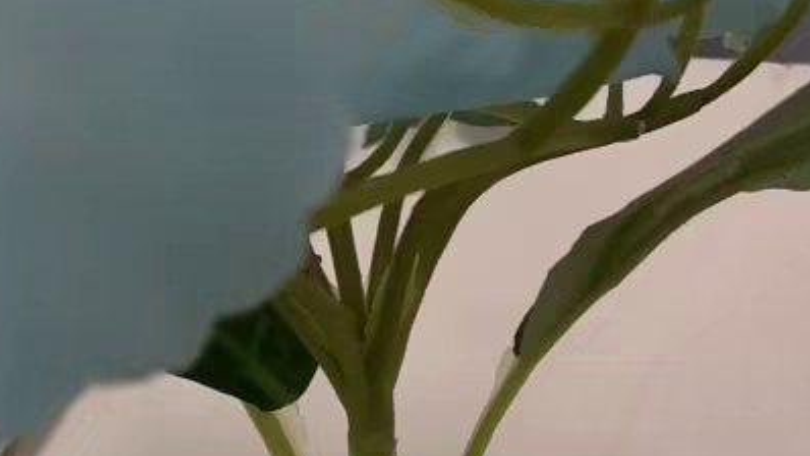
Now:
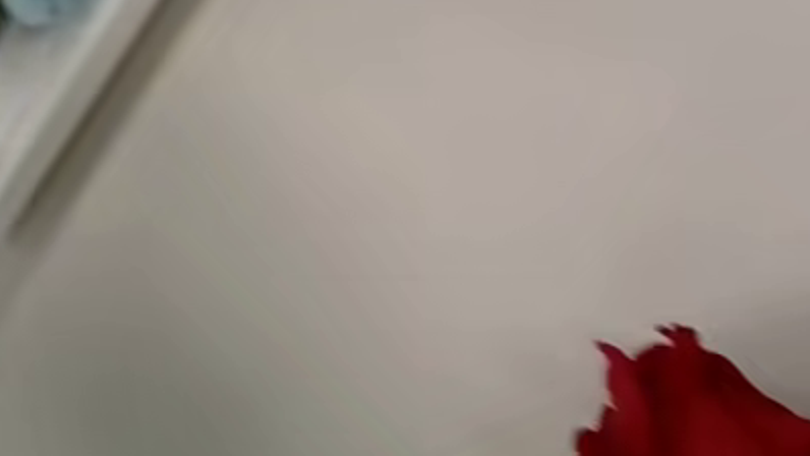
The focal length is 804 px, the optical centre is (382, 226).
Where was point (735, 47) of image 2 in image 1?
[468, 319]
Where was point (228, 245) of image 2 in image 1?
out of view
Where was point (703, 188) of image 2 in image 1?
[455, 426]
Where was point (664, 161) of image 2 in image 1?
[428, 410]
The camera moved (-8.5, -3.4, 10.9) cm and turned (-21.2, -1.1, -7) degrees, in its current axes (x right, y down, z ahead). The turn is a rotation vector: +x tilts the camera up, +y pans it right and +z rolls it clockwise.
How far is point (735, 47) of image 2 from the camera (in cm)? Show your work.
In image 1: (468, 319)
Lens distortion: small
Without the rotation = (468, 319) rotated by (21.2, 1.1, 7) degrees = (492, 28)
Parallax in x = 492 − 735 = -243 px
Pixels from centre = 492 − 382 = 110 px
Depth = (focal length × move right − pixels from centre × move ahead) ÷ parallax = (804 × (-8.5) − 110 × 10.9) ÷ (-243) = (-6834 − 1199) ÷ (-243) = -8033 ÷ (-243) = 33.1 cm
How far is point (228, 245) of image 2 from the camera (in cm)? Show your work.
In image 1: out of view, so can't triangulate
Depth by eye ≈ 44.3 cm
